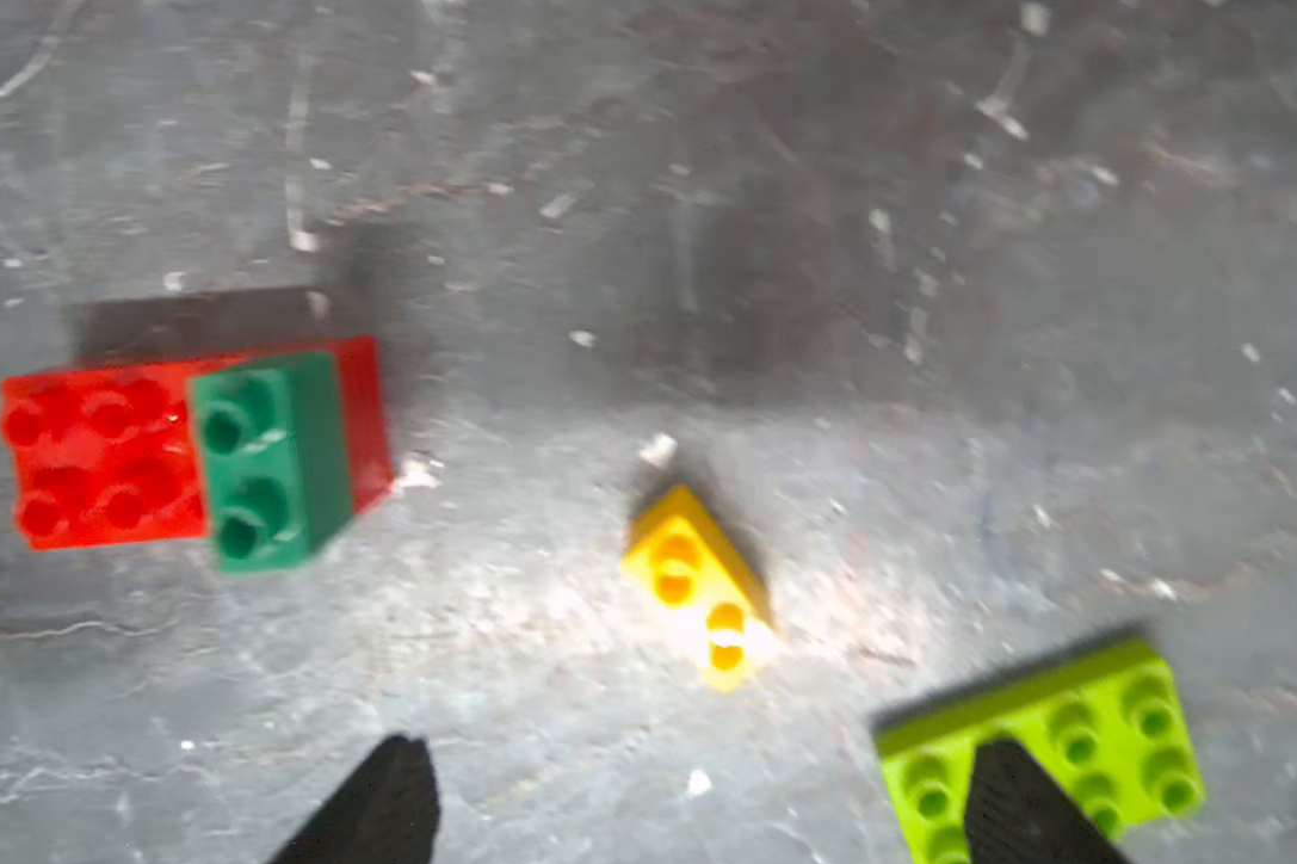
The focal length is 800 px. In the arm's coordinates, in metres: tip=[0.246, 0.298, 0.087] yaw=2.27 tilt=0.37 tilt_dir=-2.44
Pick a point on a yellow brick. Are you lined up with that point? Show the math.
Yellow brick: pixel (701, 580)
Where the gripper would land: (720, 565)
Gap right in the image: about -0.003 m
Gap up in the image: about -0.002 m
Image right, in the arm's axes = (cos(yaw), sin(yaw)) = (cos(2.27), sin(2.27)) = (-0.644, 0.765)
Image up, in the arm's axes = (-sin(yaw), cos(yaw)) = (-0.765, -0.644)
Move = gap right * image right + gap up * image up = -0.003 * (-0.644, 0.765) + (-0.002) * (-0.765, -0.644) = (0.003, -0.001) m
New position = tip + move = (0.246, 0.298) + (0.003, -0.001) = (0.249, 0.297) m
Distance to move = sqrt(0.003^2 + (-0.001)^2) = 0.003 m
Lined up (within 0.02 m)? 0.003 < 0.02, so yes
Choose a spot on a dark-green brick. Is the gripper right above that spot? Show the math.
Dark-green brick: pixel (273, 461)
Where the gripper would land: (720, 565)
Gap right in the image: about -0.073 m
Gap up in the image: about 0.024 m
Image right, in the arm's axes = (cos(yaw), sin(yaw)) = (cos(2.27), sin(2.27)) = (-0.644, 0.765)
Image up, in the arm's axes = (-sin(yaw), cos(yaw)) = (-0.765, -0.644)
Move = gap right * image right + gap up * image up = -0.073 * (-0.644, 0.765) + 0.024 * (-0.765, -0.644) = (0.029, -0.071) m
New position = tip + move = (0.246, 0.298) + (0.029, -0.071) = (0.275, 0.227) m
Distance to move = sqrt(0.029^2 + (-0.071)^2) = 0.077 m
Lined up (within 0.02 m)? 0.077 >= 0.02, so no
